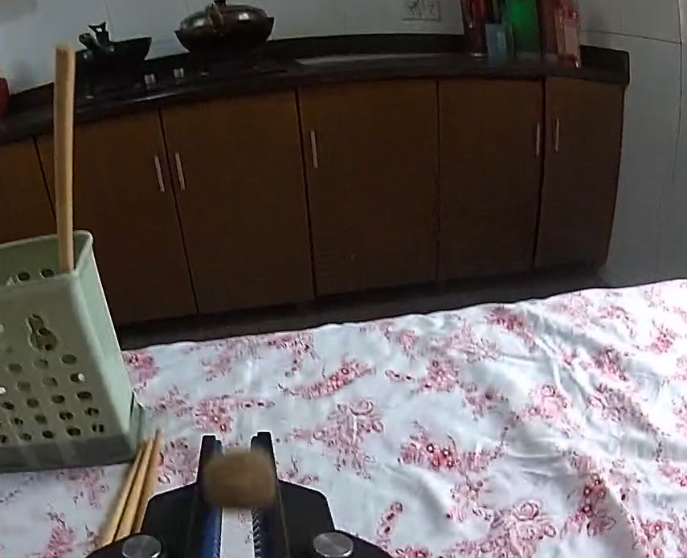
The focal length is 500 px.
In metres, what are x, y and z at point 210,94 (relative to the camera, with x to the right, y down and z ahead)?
(-0.337, -0.505, 1.244)

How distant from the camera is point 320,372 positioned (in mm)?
375

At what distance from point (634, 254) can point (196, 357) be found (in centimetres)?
171.2

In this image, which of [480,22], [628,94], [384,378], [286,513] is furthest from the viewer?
[480,22]

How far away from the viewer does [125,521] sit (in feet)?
0.78

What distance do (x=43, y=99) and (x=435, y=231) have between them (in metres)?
1.50

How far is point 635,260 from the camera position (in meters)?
1.60

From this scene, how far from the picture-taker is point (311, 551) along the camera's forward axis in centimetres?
7.4

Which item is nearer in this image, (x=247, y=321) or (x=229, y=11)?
(x=229, y=11)

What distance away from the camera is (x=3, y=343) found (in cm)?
22.6

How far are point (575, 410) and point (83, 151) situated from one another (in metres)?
1.34

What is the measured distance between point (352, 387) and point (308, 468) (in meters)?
0.08

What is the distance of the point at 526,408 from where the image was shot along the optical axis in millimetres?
327

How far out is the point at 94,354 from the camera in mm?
246

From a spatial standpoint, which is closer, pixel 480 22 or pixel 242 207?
pixel 242 207

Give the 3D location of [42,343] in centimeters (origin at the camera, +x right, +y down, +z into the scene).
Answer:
(-16.4, 3.4, 23.4)

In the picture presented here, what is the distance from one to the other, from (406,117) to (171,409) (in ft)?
4.04

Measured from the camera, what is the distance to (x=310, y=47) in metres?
1.75

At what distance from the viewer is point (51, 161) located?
1211 millimetres

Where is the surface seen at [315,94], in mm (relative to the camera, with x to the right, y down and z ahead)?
(-60, -507, 1304)

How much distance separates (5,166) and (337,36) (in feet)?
4.15

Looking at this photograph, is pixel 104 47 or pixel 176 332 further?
pixel 176 332

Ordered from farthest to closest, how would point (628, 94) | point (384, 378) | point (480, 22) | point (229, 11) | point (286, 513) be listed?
point (480, 22) > point (628, 94) > point (229, 11) > point (384, 378) > point (286, 513)
